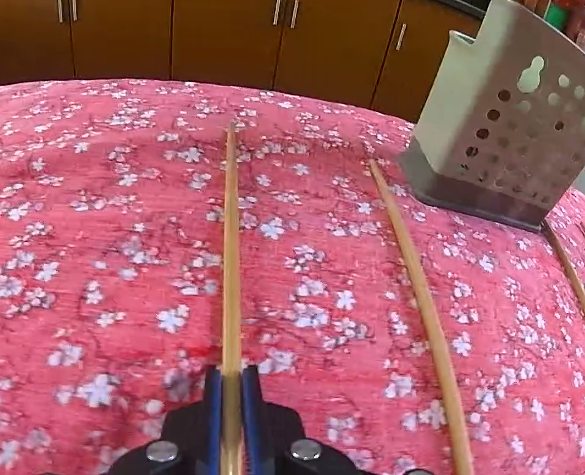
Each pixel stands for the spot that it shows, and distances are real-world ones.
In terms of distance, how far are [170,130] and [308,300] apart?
0.14 metres

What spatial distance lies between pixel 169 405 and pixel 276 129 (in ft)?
0.64

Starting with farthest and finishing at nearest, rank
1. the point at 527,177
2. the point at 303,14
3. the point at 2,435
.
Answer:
1. the point at 303,14
2. the point at 527,177
3. the point at 2,435

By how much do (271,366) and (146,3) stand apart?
4.343ft

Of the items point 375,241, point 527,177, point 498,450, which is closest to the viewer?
point 498,450

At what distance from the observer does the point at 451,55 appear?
0.20 meters

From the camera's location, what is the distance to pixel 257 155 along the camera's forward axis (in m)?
0.22

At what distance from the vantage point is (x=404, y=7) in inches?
43.17

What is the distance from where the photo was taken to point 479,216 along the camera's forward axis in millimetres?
245

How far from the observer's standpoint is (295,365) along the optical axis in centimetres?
13.3

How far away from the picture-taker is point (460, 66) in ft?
0.63

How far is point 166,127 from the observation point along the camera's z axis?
8.92 inches

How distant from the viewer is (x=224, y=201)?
18.3 centimetres

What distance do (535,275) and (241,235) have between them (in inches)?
7.74

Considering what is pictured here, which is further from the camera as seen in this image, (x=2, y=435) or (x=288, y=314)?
(x=288, y=314)

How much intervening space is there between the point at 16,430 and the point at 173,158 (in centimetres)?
16.3

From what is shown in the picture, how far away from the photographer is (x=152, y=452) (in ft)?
0.21

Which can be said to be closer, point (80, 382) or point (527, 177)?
point (80, 382)

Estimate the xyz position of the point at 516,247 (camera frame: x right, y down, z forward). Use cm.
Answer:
(16.1, 0.1, 23.3)

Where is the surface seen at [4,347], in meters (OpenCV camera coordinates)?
(-0.106, 0.039, 0.104)

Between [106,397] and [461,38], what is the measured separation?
0.25m

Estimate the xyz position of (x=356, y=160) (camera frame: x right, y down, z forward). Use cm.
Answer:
(4.4, -5.2, 24.6)

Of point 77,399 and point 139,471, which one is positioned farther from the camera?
point 77,399
